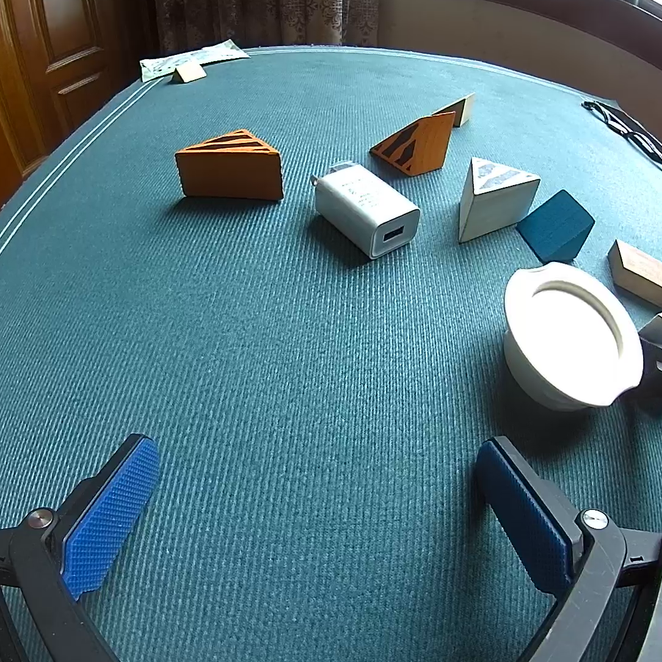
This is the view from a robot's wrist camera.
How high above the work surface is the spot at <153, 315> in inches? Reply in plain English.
Its height is 0 inches.
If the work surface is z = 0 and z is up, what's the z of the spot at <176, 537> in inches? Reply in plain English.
It's 0 inches up.
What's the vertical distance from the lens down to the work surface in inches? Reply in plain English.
It's 5 inches up.
